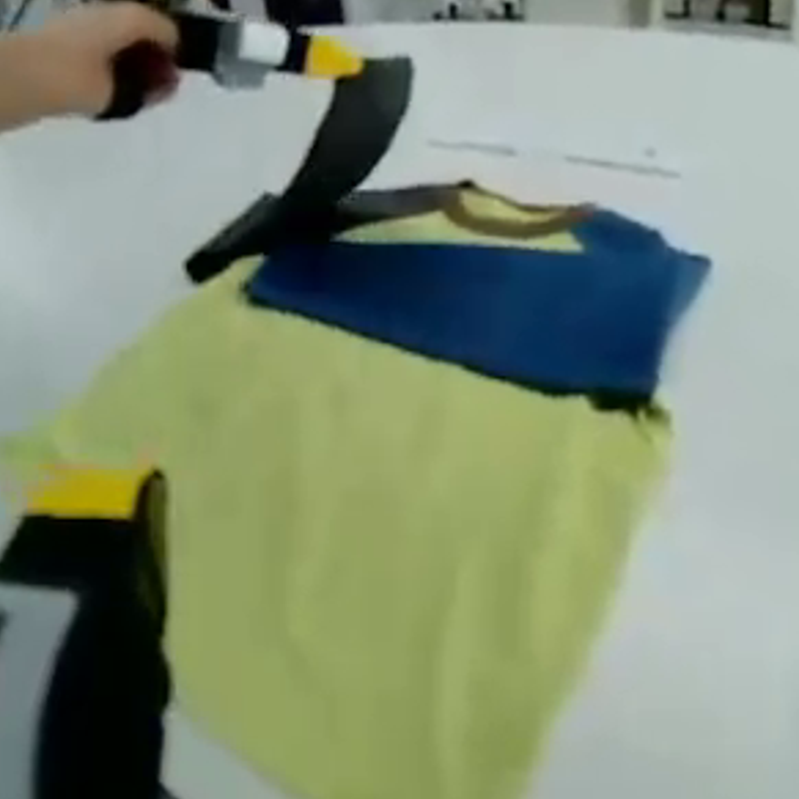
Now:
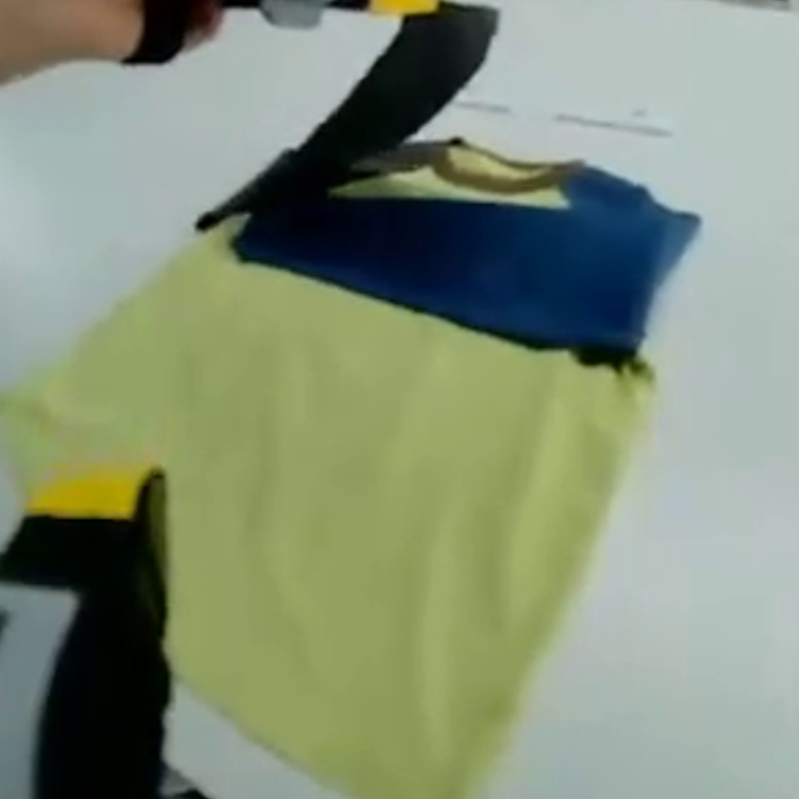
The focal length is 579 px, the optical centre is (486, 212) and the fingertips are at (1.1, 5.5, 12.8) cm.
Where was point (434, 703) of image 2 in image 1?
[453, 748]
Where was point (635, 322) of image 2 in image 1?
[650, 367]
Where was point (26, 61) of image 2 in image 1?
[12, 115]
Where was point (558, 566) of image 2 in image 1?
[577, 616]
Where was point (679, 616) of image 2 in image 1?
[698, 658]
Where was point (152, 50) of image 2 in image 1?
[122, 107]
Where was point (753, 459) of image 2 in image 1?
[769, 500]
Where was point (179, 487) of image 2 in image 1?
[181, 493]
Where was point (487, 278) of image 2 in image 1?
[501, 323]
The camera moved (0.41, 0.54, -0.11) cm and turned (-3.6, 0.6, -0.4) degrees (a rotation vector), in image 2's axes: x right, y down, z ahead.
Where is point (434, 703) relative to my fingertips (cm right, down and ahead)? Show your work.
Same point in image 1: (453, 748)
Lens distortion: too large to triangulate
Estimated depth ≈ 15.6 cm
Right of the camera ≈ -1.9 cm
Down from the camera ≈ 18.2 cm
From the fingertips = (right, down, depth) - fingertips = (-1.9, 18.2, 15.6) - (1.1, 5.5, 12.8) = (-3.0, 12.7, 2.8) cm
Between the fingers? no
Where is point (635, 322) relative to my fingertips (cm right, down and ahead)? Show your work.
Same point in image 1: (650, 367)
Lens distortion: small
With the camera's turn undone = (650, 367) rotated by (3.6, -0.6, 0.4) degrees = (640, 329)
Parallax in y = 329 - 322 = 7 px, too small to triangulate
Estimated depth ≈ 30.8 cm
Right of the camera ≈ 8.2 cm
Down from the camera ≈ 6.0 cm
From the fingertips = (right, down, depth) - fingertips = (8.2, 6.0, 30.8) - (1.1, 5.5, 12.8) = (7.1, 0.5, 18.0) cm
Between the fingers? no
